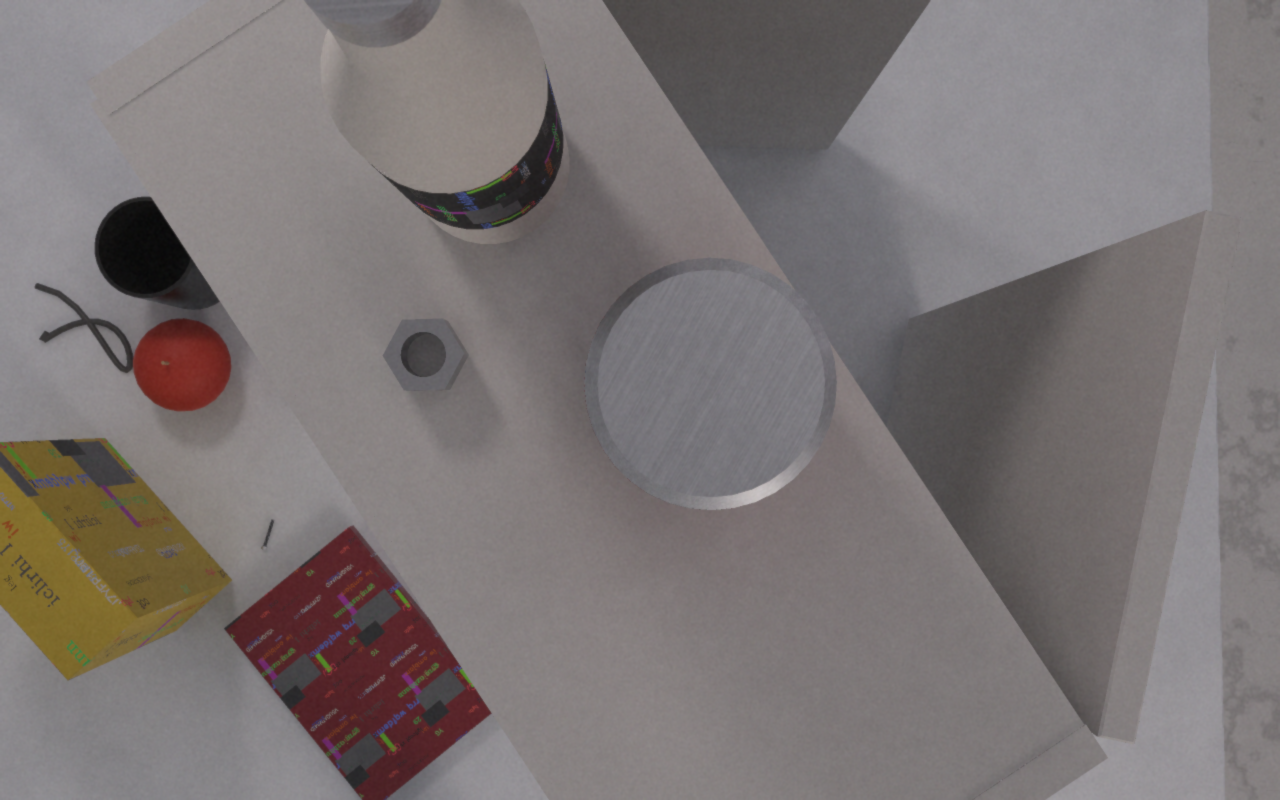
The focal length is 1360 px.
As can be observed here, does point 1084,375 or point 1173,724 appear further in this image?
point 1173,724

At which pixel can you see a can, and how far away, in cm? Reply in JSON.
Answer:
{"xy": [710, 383], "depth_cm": 39.4}

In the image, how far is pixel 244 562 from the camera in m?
1.071

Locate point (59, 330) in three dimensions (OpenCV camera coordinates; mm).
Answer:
(-457, -55, 1069)

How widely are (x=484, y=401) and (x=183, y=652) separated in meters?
0.672

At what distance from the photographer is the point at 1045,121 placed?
1074 mm

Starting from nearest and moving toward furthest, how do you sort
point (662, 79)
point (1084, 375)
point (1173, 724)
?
point (1084, 375) → point (662, 79) → point (1173, 724)

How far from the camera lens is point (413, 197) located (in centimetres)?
41.3

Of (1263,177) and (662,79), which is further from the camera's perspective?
(1263,177)

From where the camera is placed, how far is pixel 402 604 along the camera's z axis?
3.458 feet

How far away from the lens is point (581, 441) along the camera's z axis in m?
0.503

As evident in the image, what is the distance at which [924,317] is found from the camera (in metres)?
1.006

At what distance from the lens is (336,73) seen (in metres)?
0.343

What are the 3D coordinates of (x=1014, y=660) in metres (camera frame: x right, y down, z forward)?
(0.139, 0.096, 0.502)

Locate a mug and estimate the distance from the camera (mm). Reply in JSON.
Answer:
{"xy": [149, 257], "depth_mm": 1068}

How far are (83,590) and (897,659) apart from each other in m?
0.582

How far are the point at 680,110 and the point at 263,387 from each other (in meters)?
0.398

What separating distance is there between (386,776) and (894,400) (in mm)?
491

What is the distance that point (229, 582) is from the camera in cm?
106.8
